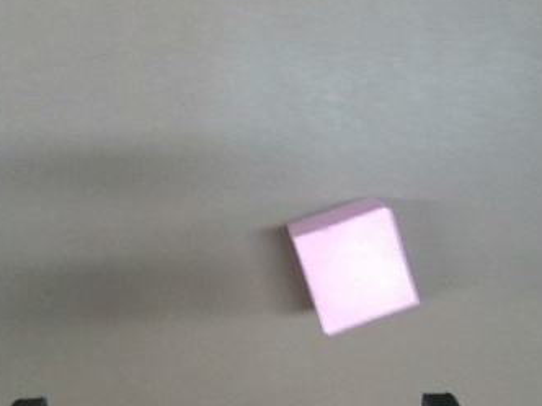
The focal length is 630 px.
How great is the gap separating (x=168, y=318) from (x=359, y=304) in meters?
0.136

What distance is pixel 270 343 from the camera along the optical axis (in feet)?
1.464

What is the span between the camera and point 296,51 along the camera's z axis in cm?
41.9

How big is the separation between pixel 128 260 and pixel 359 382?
0.604ft

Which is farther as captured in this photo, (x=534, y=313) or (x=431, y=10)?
(x=534, y=313)

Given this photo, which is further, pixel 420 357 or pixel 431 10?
pixel 420 357

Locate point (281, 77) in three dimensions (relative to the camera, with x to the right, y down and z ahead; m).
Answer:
(0.007, -0.085, 0.421)

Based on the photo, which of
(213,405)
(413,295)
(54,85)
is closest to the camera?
(413,295)

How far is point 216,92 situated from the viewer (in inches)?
16.57

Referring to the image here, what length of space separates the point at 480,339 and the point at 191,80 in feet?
0.894

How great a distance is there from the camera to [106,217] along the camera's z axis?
1.409 ft

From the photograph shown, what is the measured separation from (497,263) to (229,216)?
19.1cm

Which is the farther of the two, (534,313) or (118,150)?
(534,313)

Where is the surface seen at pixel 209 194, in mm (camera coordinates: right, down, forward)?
(-42, -6, 430)

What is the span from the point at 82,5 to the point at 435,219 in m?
0.278

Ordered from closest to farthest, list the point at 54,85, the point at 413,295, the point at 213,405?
1. the point at 413,295
2. the point at 54,85
3. the point at 213,405

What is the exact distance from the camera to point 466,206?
438 mm

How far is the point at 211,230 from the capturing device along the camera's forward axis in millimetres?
434

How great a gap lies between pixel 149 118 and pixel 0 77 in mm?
101

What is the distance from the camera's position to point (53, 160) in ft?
1.388

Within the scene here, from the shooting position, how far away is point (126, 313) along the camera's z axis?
0.439m

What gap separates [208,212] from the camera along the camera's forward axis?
1.417 ft

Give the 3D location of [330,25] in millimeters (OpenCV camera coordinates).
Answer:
(40, -119, 417)
